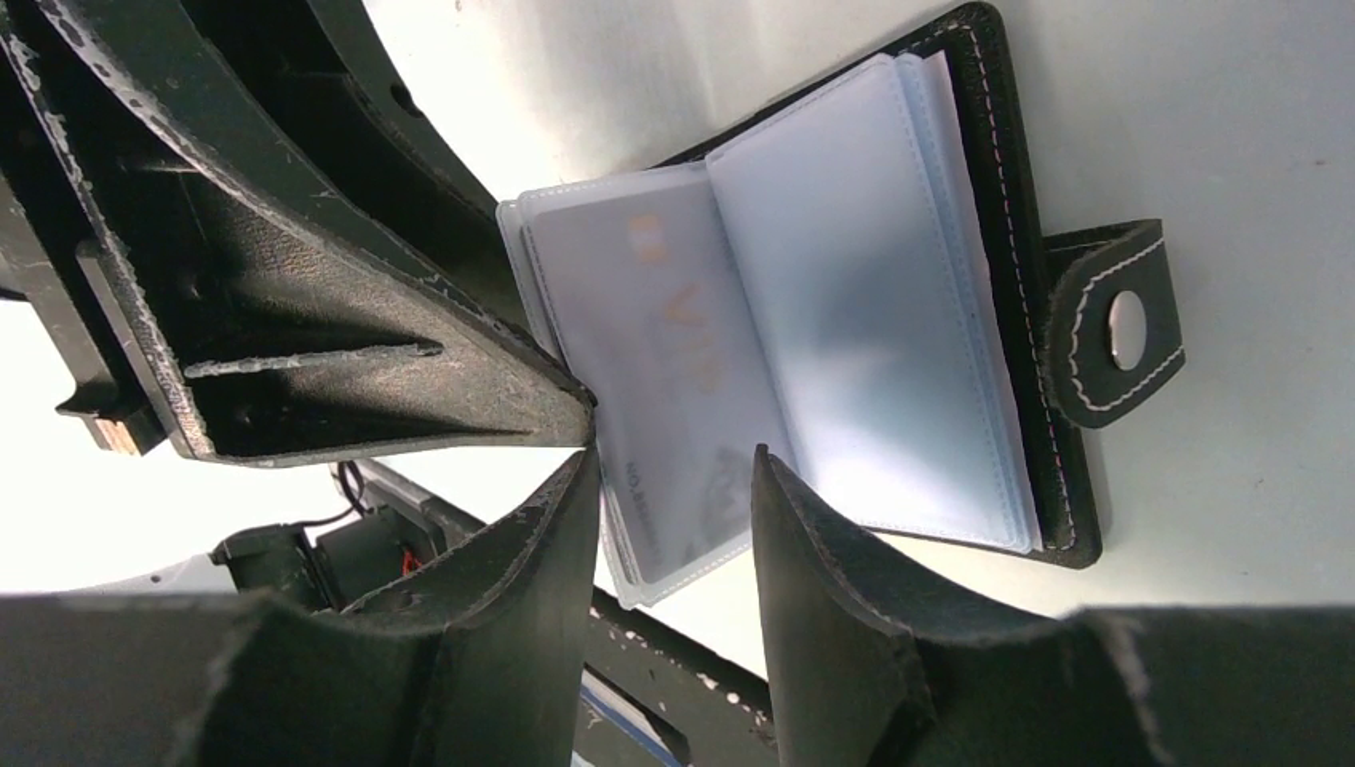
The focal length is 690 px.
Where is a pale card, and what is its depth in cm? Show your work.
Pixel: (663, 344)
Edge pixels: (599, 181), (717, 565)
Size in pixels = √((717 − 599)² + (565 − 181)²) = 402 px
True size ≈ 9.0 cm
Depth = focal length × true size ÷ size in pixels = 690 × 9.0 ÷ 402 = 15.4 cm
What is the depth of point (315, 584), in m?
0.517
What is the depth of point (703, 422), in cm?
16.1
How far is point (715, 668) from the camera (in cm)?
25.9
